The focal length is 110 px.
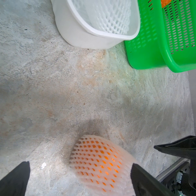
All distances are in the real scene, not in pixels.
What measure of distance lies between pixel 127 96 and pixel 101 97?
0.085 metres

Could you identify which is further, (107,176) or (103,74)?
(103,74)

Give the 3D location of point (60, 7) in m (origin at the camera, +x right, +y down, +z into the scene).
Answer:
(-0.052, -0.116, 0.149)

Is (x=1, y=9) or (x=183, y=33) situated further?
(x=183, y=33)

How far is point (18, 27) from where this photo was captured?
0.477ft

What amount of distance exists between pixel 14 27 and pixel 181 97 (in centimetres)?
60.8

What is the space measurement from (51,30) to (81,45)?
2.10 inches

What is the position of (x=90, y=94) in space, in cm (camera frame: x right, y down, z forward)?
(-1.6, -0.6, 21.6)

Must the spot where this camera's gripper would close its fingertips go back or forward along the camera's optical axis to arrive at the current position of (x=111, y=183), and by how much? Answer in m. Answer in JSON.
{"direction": "forward", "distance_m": 0.043}

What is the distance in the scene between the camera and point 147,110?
341mm

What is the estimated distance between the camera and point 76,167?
15.6 centimetres

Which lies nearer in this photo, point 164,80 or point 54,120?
point 54,120

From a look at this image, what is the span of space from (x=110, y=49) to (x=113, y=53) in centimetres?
1.1

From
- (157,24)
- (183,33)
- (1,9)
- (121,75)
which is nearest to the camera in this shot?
(1,9)

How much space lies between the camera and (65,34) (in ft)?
0.566

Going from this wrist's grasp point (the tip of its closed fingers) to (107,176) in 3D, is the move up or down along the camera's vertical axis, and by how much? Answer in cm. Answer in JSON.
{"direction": "down", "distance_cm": 3.8}

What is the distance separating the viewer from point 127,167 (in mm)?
150

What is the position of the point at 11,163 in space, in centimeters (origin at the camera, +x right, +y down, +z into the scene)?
(-11.2, 7.9, 12.3)

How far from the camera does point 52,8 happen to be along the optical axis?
0.173 metres

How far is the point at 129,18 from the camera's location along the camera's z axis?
20.3 cm

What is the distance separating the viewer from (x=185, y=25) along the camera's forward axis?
0.385 m

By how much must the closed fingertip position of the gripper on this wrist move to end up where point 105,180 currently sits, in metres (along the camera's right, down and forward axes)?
(0.023, 0.042, 0.044)

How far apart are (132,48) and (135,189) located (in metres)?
0.264

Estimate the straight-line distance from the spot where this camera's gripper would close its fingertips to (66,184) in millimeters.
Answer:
113

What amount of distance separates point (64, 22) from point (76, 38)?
2.5 centimetres

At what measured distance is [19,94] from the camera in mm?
138

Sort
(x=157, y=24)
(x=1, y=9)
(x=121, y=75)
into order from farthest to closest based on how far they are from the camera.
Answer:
1. (x=121, y=75)
2. (x=157, y=24)
3. (x=1, y=9)
